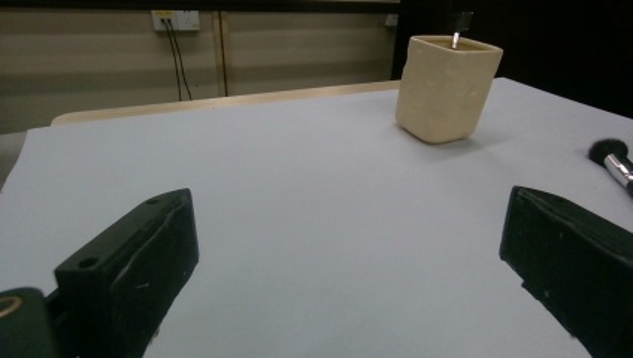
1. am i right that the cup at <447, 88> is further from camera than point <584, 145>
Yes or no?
no
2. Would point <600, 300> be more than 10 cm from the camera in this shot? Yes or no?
no
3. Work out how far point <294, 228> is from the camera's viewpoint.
25.1 cm
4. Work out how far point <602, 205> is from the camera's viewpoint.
30.7 cm
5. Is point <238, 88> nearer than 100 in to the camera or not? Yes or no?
yes
